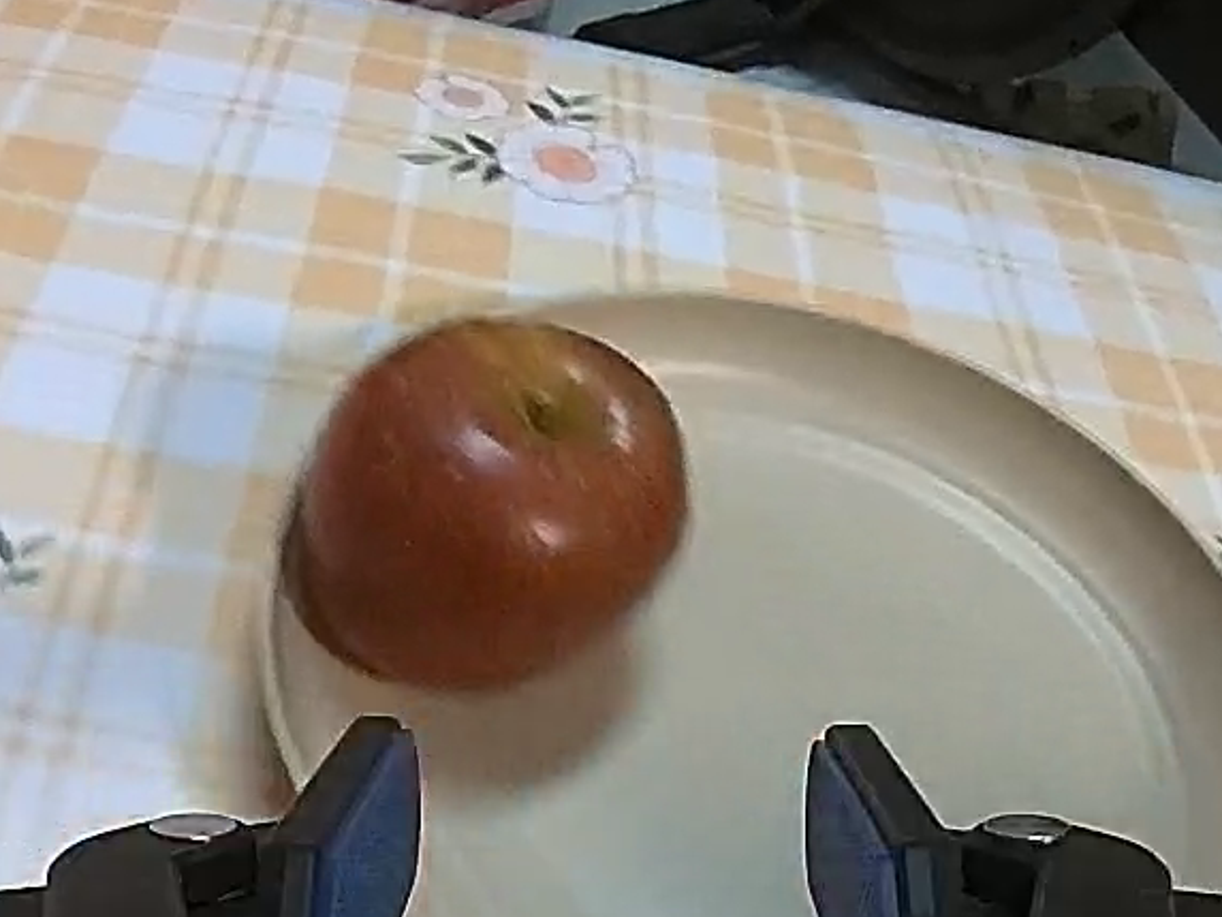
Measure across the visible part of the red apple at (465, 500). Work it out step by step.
Physical size ~ 6.2 cm
Opposite edges: (315, 437), (661, 583)
Size in the image = sqrt((661 - 315)**2 + (583 - 437)**2) = 376 px
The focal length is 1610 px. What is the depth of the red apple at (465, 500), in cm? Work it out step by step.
Distance = focal length * physical size / size in the image = 1610 * 6.2 / 376 = 26.5 cm
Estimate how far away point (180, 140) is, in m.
0.40
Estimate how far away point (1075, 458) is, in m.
0.34
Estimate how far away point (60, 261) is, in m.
0.35
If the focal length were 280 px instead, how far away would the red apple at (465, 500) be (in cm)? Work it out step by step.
Distance = focal length * physical size / size in the image = 280 * 6.2 / 376 = 4.6 cm
